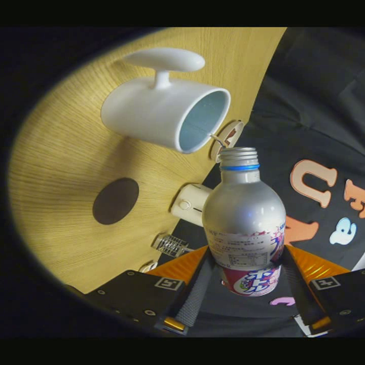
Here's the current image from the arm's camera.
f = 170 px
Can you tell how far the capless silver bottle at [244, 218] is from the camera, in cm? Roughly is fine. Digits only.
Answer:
9
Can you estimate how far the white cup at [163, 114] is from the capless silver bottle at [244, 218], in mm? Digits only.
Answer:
92
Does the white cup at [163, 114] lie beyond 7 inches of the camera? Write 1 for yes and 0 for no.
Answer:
0
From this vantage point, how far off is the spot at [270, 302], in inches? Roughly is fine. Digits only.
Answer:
24
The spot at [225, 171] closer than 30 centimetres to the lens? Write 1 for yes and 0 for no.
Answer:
1
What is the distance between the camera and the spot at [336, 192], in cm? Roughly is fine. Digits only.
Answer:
62
